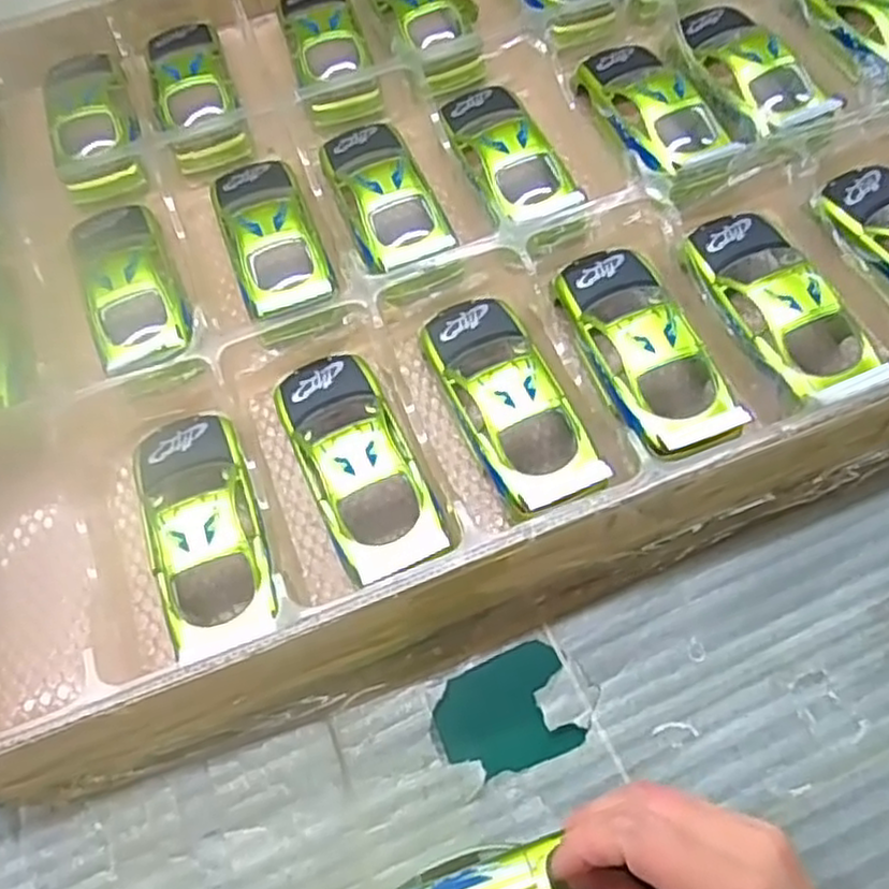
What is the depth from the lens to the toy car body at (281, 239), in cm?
42.7
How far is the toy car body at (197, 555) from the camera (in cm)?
35.2
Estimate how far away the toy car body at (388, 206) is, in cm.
43.4
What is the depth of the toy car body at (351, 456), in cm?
36.2
